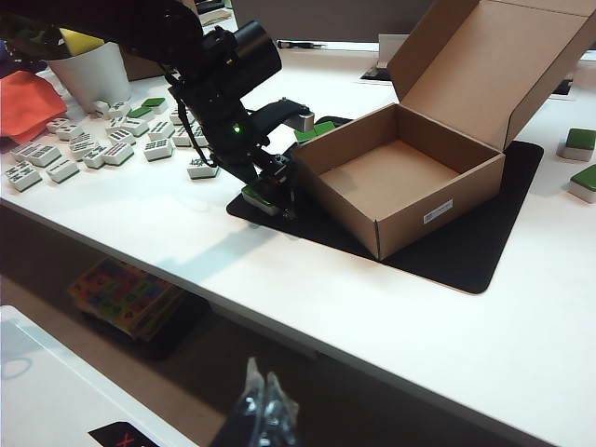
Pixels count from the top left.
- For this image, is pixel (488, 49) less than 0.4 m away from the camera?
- no
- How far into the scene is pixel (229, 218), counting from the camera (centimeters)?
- 60.0 cm
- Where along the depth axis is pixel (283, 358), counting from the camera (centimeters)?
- 130.9 cm
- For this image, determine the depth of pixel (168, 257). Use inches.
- 22.1 in
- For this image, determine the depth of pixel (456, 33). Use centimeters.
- 61.0 cm
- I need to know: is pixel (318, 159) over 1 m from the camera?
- no
